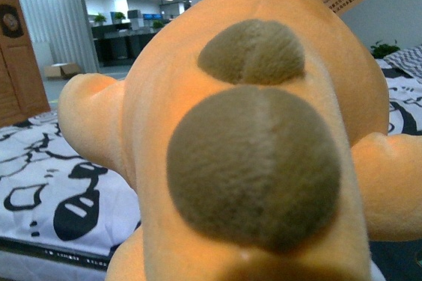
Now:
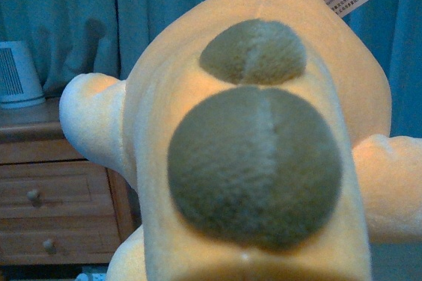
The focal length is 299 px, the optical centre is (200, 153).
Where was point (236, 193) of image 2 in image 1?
moved
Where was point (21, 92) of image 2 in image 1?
hidden
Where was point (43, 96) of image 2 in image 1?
hidden
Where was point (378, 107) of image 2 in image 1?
moved
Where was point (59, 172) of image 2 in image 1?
hidden
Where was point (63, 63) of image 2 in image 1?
hidden
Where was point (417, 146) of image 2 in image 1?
moved
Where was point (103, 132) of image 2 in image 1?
moved
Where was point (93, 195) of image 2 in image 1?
hidden
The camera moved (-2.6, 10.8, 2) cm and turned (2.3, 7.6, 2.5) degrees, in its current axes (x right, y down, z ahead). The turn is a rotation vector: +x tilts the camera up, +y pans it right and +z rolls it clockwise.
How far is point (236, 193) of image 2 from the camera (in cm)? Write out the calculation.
Same point in image 1: it moved, so can't triangulate
Depth ~ 4.8 cm
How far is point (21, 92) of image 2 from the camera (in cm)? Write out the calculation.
Same point in image 1: hidden, so can't triangulate
Depth ~ 88.1 cm
